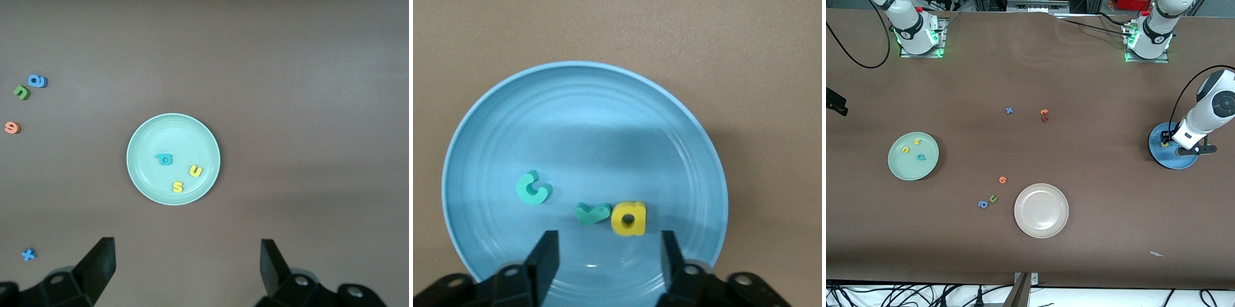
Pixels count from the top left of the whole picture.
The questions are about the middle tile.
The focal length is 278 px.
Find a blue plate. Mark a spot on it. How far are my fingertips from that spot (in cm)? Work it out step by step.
Where the fingertips would meet: at (609, 243), depth ≈ 16.4 cm
Blue plate: at (581, 120), depth ≈ 20.0 cm
Forward = object depth - fingertip depth = 20.0 - 16.4 = 3.6 cm
Right of the fingertips ≈ -2.2 cm
Down from the fingertips ≈ -7.5 cm
Distance = √(forward² + right² + down²) = √(3.6² + (-2.2)² + (-7.5)²) = 8.6 cm
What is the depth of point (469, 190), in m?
0.206
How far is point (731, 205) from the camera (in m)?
0.207
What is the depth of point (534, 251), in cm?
13.1
